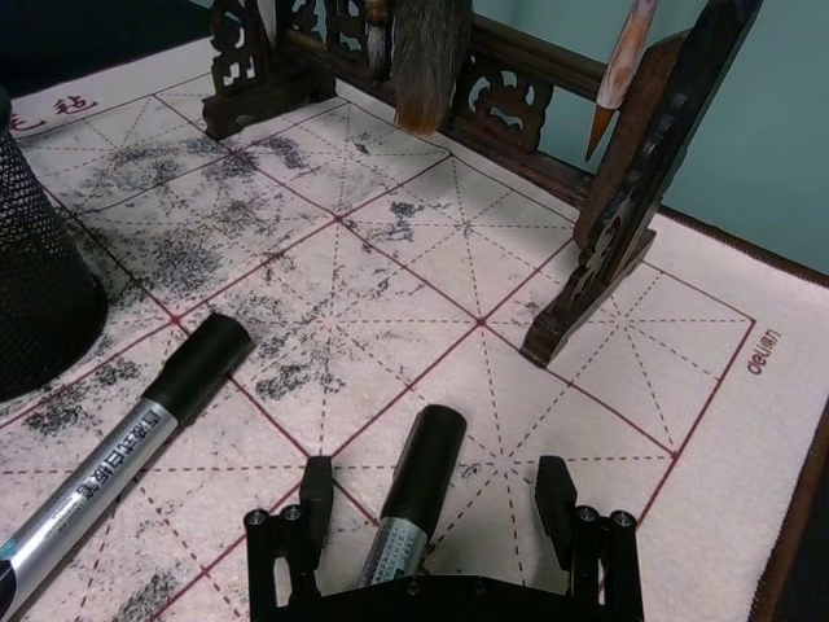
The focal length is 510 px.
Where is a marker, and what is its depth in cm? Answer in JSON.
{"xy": [191, 379], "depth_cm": 19.8}
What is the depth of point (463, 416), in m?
0.195
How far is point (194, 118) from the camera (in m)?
0.349
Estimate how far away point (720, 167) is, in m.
0.294
